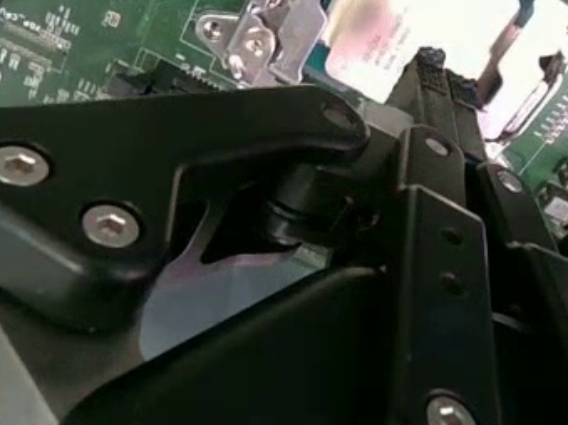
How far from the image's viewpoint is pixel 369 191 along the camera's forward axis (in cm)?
11.1

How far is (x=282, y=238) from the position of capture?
0.110m

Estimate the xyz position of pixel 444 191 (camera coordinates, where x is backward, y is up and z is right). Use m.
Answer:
(-0.104, 0.003, 0.025)

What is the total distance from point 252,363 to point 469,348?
0.023 meters

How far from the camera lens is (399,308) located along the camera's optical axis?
0.247 ft

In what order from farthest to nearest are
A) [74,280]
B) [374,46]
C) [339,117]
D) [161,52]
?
1. [161,52]
2. [374,46]
3. [339,117]
4. [74,280]

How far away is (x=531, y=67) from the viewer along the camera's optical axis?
0.163 m

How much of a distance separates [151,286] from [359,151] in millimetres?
48

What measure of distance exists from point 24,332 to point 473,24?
12.9 cm

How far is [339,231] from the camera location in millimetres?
112

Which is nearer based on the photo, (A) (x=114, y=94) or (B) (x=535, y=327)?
(B) (x=535, y=327)

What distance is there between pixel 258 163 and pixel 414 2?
0.086 meters

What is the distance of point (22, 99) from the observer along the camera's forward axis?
0.207m

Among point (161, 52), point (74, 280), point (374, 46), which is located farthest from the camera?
point (161, 52)

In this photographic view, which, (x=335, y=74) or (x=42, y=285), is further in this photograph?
(x=335, y=74)

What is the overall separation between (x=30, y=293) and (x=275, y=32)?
11.9 centimetres

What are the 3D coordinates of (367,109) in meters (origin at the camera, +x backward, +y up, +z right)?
(-0.129, 0.020, 0.017)

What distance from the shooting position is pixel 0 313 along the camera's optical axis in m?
0.074

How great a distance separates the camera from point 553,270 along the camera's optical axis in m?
0.092

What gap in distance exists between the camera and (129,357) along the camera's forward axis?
0.075 meters

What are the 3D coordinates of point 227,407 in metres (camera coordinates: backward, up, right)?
(-0.065, -0.018, -0.005)

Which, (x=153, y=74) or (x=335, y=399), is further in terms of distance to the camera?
(x=153, y=74)

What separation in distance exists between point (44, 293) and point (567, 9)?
0.455 feet
